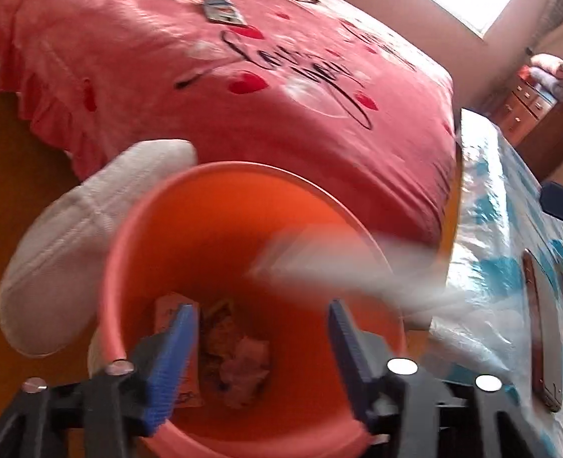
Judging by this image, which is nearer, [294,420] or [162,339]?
[162,339]

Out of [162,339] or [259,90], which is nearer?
[162,339]

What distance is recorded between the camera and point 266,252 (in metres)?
0.298

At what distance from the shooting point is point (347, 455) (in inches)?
5.46

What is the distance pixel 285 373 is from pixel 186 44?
462 millimetres

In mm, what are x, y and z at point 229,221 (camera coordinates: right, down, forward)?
(-44, -6, 261)

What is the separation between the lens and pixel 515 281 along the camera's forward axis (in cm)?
17.7

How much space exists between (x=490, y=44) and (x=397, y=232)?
2707mm

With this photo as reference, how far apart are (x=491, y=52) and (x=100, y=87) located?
9.324ft

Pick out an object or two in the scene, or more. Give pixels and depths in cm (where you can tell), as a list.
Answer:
- white quilted cushion (85, 244): 19.1 cm
- blue-checked table (495, 294): 17.3 cm
- phone (545, 329)
- orange bucket (265, 444)
- pack (340, 269)

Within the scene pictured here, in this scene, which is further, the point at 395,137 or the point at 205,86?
the point at 395,137

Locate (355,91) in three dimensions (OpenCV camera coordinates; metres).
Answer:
(0.133, -0.241, 0.494)

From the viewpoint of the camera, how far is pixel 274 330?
0.346 metres

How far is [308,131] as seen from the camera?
337mm

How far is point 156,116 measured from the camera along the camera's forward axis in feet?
1.185

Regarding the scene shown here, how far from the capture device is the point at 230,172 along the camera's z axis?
222 millimetres

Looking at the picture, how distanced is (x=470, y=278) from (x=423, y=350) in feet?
0.284

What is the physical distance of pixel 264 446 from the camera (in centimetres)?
17.3
